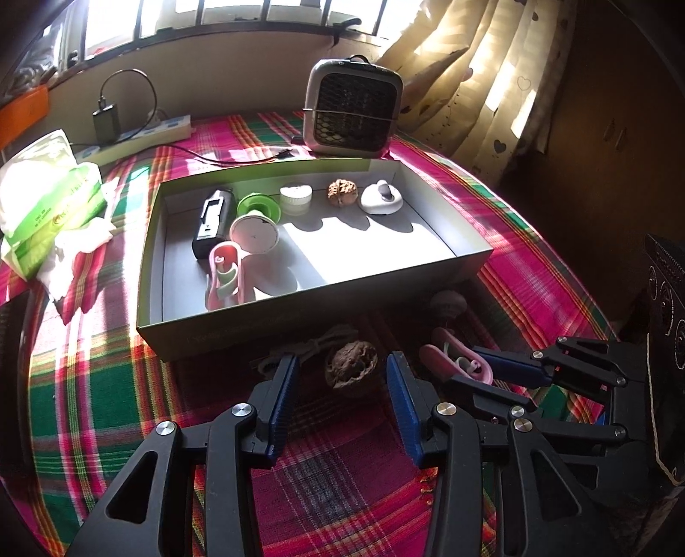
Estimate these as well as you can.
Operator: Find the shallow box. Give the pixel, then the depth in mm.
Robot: 300,317, 138 millimetres
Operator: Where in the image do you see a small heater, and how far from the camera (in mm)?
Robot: 353,112, 264 millimetres
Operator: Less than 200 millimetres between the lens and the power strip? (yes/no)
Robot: No.
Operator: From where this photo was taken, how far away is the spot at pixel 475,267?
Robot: 193 millimetres.
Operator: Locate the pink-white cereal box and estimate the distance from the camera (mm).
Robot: Not in the image.
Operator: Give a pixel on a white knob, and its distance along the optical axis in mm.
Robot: 381,199, 227 millimetres
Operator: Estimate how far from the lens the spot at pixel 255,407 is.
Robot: 80 millimetres.
